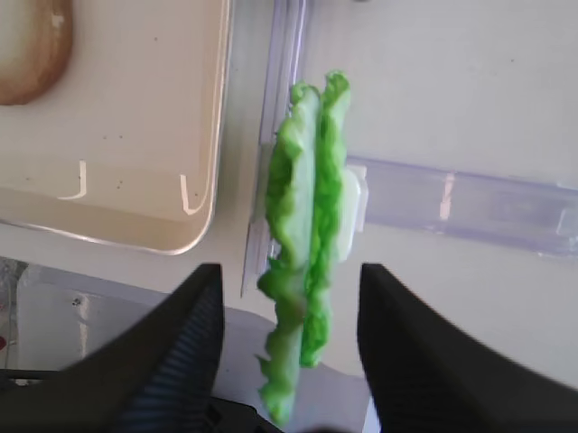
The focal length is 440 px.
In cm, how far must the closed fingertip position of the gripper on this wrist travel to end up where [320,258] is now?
1.6

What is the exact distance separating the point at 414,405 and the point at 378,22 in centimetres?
18.5

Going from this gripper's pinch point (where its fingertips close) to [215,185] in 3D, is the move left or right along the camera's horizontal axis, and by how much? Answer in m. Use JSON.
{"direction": "left", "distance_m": 0.039}

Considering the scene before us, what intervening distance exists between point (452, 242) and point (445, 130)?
5.9 centimetres

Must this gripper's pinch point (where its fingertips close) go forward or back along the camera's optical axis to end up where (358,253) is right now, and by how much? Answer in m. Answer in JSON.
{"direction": "forward", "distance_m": 0.120}

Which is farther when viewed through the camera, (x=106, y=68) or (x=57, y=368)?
(x=57, y=368)

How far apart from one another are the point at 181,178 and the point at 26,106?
0.321 ft

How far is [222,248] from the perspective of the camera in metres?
0.257

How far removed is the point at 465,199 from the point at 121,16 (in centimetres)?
20.2

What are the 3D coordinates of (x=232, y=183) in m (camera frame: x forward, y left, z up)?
(0.246, 0.033, 0.011)

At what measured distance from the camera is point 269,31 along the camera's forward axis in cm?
22.3

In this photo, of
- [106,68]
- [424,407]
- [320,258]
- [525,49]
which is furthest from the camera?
[106,68]

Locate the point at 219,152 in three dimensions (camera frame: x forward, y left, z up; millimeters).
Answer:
(226, 37, 26)

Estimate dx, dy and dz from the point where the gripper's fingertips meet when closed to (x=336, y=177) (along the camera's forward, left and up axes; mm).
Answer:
(15, -14, 33)

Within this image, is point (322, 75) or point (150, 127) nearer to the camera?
point (322, 75)

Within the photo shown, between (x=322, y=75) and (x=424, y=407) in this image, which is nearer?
(x=424, y=407)

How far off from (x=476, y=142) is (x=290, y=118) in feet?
0.433

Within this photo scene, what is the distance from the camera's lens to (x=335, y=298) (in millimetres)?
253

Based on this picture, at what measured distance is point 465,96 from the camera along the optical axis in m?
0.214

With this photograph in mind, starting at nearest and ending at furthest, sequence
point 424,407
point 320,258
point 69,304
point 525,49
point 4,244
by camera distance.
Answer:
point 424,407 → point 320,258 → point 525,49 → point 4,244 → point 69,304

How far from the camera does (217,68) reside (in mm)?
223

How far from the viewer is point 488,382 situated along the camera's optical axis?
0.212 feet

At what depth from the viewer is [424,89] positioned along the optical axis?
0.710ft

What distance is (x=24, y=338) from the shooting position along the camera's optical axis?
23.51 inches

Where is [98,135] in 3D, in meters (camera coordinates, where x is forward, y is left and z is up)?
(0.251, 0.109, 0.038)

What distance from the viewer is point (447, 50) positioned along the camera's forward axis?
21.1 cm

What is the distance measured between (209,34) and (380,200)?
0.124 meters
